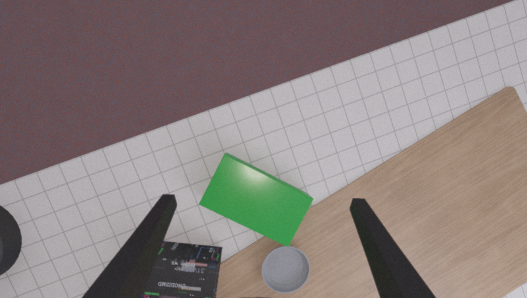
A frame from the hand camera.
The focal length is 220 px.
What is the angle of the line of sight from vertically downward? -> 5 deg
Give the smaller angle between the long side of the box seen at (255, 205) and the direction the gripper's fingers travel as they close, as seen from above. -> 26 deg
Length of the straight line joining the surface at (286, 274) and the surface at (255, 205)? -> 3.8 inches
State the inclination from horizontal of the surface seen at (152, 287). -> 0 deg
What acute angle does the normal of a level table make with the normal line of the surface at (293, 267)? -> 0 deg
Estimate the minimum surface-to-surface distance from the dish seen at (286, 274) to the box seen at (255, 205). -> 0.2 inches
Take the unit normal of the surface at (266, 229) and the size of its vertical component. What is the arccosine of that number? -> 0 deg
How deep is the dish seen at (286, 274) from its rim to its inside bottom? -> 0.3 inches
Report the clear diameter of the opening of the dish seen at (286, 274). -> 2.0 inches
